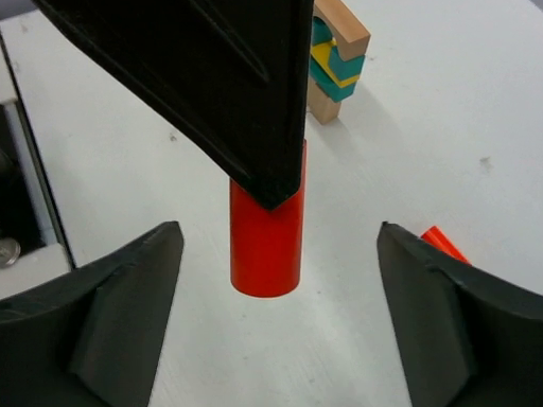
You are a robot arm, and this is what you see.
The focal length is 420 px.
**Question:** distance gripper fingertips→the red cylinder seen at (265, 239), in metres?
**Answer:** The gap is 0.022 metres.

